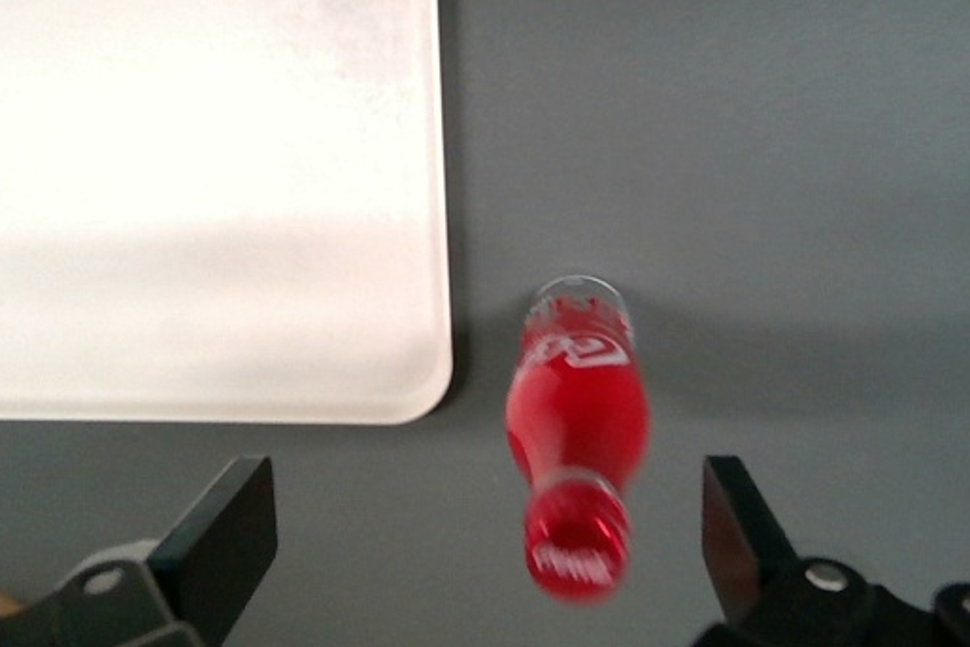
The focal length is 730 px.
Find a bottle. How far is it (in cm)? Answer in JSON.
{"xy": [578, 423], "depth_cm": 22.7}
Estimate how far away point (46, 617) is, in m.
0.093
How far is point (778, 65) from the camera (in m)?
0.334
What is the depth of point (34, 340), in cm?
37.5
